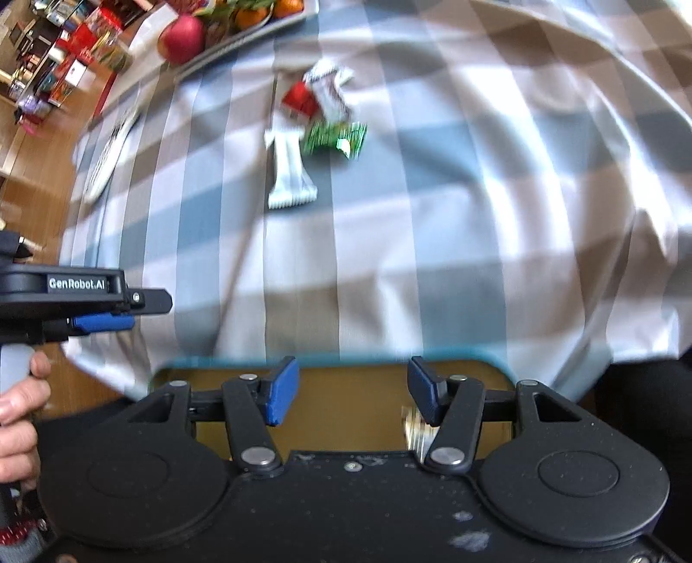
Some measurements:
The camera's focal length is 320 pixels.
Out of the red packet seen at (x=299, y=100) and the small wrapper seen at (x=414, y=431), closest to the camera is the small wrapper.
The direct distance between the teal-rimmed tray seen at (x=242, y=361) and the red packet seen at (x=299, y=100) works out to 253mm.
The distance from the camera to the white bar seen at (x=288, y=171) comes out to 258mm.
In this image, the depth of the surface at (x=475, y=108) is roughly 239mm.
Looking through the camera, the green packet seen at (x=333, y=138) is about 258mm away.
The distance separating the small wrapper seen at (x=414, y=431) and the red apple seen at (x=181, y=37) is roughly 520mm.
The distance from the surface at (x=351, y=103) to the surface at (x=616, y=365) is 325mm.
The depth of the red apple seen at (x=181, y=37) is 292mm.
